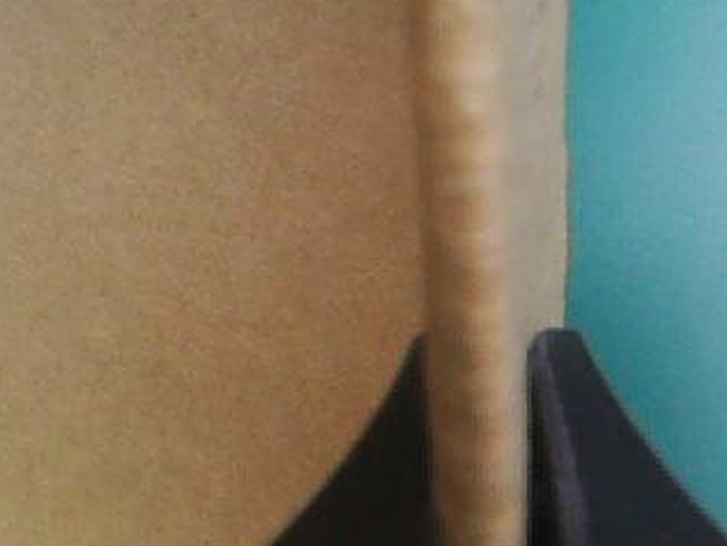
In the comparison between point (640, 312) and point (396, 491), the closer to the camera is point (396, 491).
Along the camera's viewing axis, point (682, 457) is 37 centimetres out.
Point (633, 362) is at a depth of 38 centimetres.
